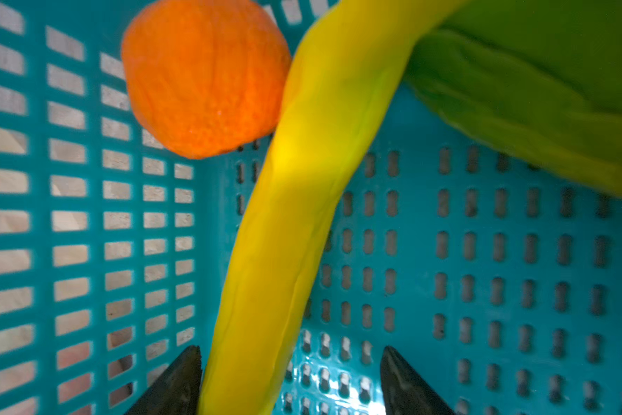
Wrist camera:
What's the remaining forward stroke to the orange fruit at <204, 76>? 2.1 centimetres
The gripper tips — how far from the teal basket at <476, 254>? 8.3 centimetres
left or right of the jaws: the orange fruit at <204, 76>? Left
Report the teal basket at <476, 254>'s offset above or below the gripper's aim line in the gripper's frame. 3.6 centimetres up
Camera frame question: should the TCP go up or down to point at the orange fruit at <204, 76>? Up
